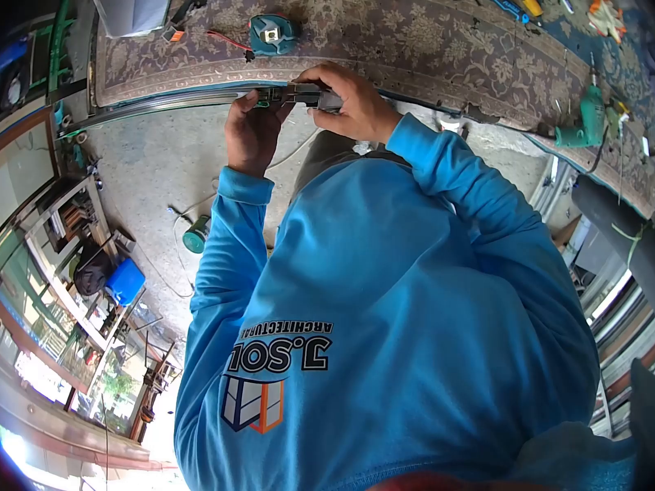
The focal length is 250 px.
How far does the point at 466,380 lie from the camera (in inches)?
5.10

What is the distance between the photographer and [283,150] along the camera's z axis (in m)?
1.219

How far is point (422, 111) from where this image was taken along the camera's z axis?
39.49 inches

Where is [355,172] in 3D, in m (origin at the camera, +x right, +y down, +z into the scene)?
(0.036, -0.093, 0.314)

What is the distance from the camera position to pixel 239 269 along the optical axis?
1.068 feet

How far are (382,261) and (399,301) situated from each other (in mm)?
54

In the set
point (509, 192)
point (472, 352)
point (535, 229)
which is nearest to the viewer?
point (472, 352)

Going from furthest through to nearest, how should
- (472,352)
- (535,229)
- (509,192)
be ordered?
(509,192)
(535,229)
(472,352)

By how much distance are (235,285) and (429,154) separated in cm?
29.8

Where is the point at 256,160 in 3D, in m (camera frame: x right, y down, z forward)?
(-0.093, -0.110, 0.306)

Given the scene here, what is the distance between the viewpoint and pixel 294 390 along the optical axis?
0.495ft

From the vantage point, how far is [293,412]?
142mm

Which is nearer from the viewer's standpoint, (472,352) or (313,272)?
(472,352)

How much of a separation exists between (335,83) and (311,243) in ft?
0.610

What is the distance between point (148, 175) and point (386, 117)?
1.735 meters

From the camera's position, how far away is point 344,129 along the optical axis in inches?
11.04

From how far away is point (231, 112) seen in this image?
0.806 ft

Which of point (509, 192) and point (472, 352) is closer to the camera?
point (472, 352)

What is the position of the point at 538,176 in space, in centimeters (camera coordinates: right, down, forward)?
(125.2, -40.6, 107.5)

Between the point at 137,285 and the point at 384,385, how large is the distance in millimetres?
2557

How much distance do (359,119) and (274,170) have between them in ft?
3.598

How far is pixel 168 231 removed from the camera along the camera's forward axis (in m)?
1.639

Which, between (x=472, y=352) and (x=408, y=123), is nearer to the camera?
(x=472, y=352)
